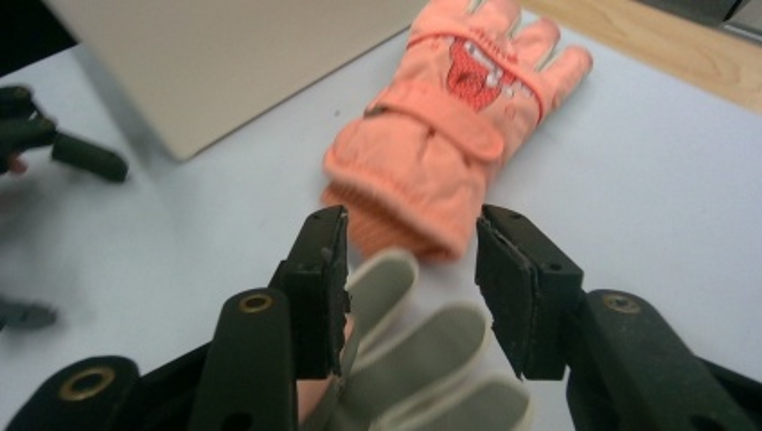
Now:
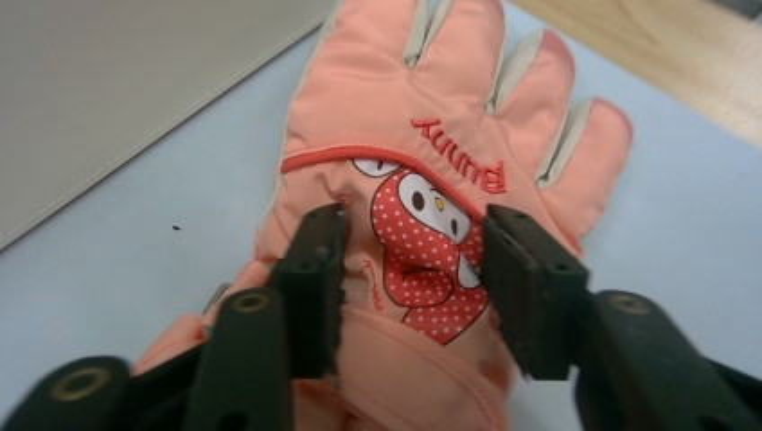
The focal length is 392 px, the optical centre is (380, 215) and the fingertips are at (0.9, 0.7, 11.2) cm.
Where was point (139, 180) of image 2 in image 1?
[311, 96]
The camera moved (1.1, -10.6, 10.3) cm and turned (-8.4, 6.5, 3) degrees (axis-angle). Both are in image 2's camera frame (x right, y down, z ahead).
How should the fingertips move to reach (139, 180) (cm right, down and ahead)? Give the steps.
Match in image 1: (311, 96)
Lens distortion: small
With the camera's turn undone = (311, 96) rotated by (8.4, -6.5, -3) degrees = (250, 31)
Parallax in y = 31 - 180 = -149 px
Pixels from centre = 31 - 215 = -184 px
Depth = (focal length · move down - pixels from centre · move ahead) / parallax = (392 · (-10.6) - (-184) · 10.3) / (-149) = (-4155.2 - (-1895.2)) / (-149) = -2260 / (-149) = 15.2 cm
Right of the camera = (x - centre x) · depth / focal length = (139 - 380) · 15.2 / 392 = -9.3 cm
Down from the camera = (y - centre y) · depth / focal length = (180 - 215) · 15.2 / 392 = -1.4 cm
From the fingertips = (right, down, depth) - fingertips = (-9.3, -1.4, 15.2) - (0.9, 0.7, 11.2) = (-10.2, -2.1, 4.0) cm
Between the fingers? no
